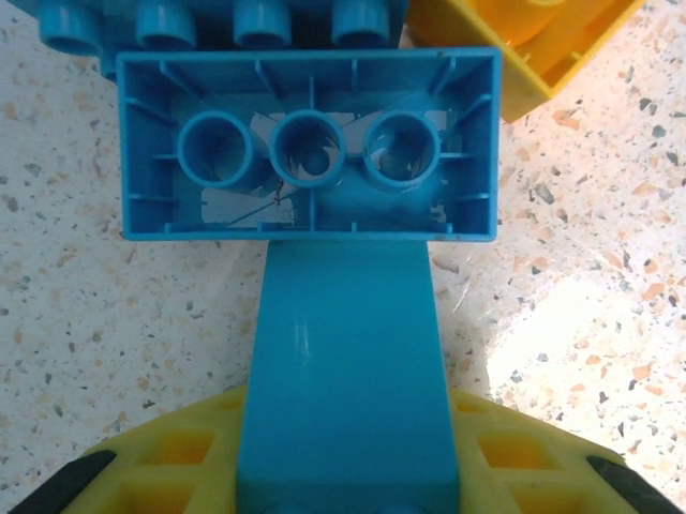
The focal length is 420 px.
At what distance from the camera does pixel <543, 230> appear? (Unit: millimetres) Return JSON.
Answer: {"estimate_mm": 92}
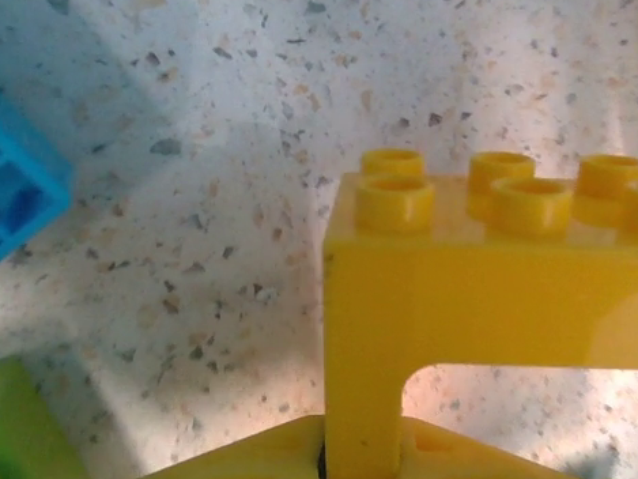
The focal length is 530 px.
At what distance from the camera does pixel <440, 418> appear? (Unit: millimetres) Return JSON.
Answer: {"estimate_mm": 125}
